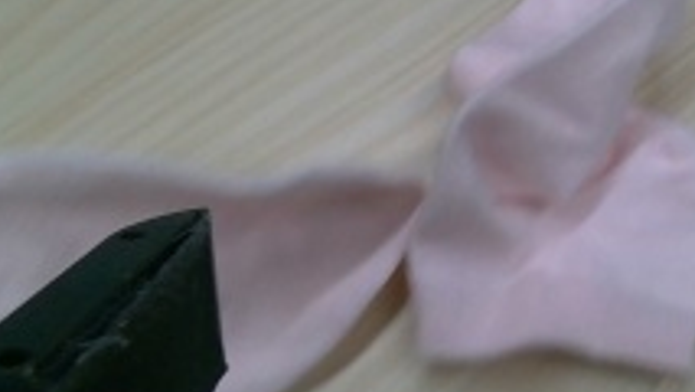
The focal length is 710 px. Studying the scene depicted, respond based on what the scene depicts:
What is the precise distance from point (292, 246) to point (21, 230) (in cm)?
6.7

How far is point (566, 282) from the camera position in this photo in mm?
172

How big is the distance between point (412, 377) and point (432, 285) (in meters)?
0.023

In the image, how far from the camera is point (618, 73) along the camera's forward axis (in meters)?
0.183

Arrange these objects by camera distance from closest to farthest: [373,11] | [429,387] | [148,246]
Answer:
[148,246]
[429,387]
[373,11]

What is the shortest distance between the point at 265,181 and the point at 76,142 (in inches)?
2.19

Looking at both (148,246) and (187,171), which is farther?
(187,171)

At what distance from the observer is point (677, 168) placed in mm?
182

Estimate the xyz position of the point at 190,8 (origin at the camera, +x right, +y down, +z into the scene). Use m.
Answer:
(-0.046, -0.057, 0.227)

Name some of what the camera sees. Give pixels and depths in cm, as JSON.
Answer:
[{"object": "pink cloth", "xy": [556, 207], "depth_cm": 18.2}]

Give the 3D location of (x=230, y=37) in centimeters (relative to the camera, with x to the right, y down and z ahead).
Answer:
(-3.4, -4.7, 22.0)

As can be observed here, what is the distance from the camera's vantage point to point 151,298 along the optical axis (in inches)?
3.12

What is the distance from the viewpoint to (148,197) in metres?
0.194

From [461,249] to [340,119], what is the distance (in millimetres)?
52

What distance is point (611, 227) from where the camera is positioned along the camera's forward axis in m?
0.178

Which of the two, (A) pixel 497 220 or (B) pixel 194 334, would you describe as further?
(A) pixel 497 220

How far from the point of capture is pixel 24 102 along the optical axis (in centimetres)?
21.5

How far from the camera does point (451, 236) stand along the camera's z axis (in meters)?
0.180
